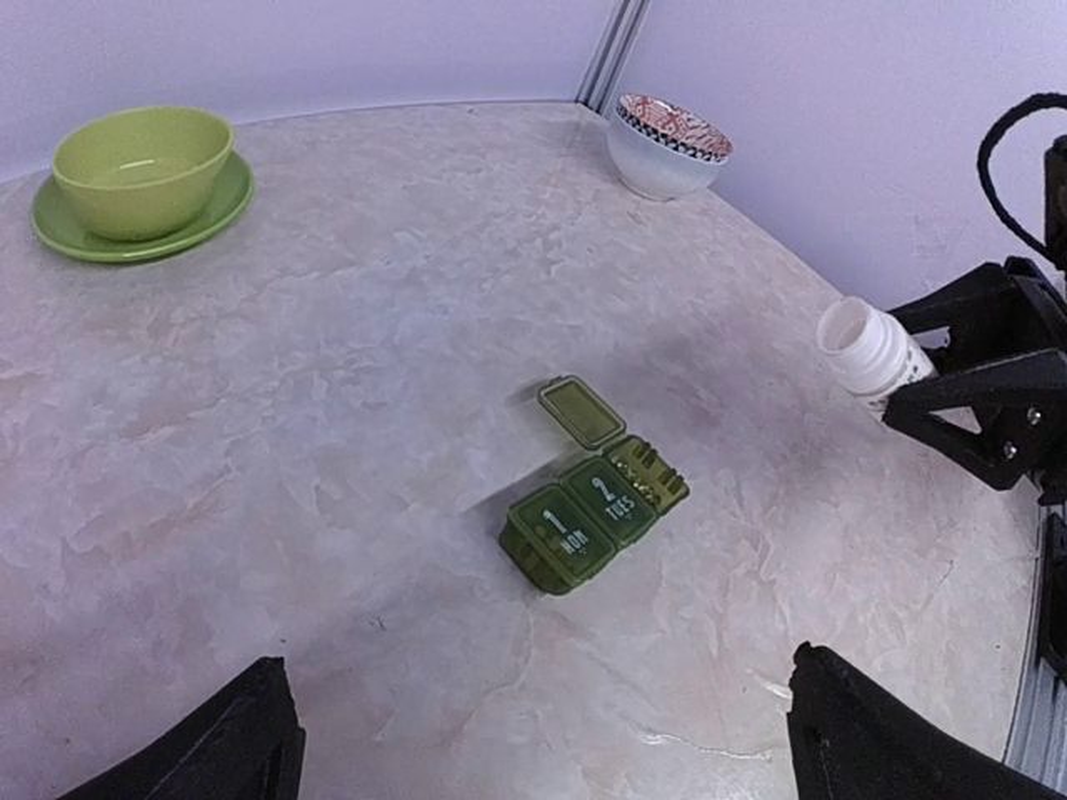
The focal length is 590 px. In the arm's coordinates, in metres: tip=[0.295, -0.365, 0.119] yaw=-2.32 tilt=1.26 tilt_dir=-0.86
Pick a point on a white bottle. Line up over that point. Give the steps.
White bottle: at (872, 357)
Where the gripper would land: (437, 774)
Error right in the image: about 0.119 m
Error up in the image: about 0.110 m
Image right, in the arm's axes = (cos(yaw), sin(yaw)) = (cos(-2.32), sin(-2.32)) = (-0.681, -0.732)
Image up, in the arm's axes = (-sin(yaw), cos(yaw)) = (0.732, -0.681)
Move = error right * image right + error up * image up = 0.119 * (-0.681, -0.732) + 0.110 * (0.732, -0.681) = (-0.001, -0.162) m
Target = tip + move = (0.295, -0.365) + (-0.001, -0.162) = (0.294, -0.527) m
Distance to move = sqrt((-0.001)^2 + (-0.162)^2) = 0.162 m
Lined up before the move (within 0.02 m)? 0.162 >= 0.02, so no
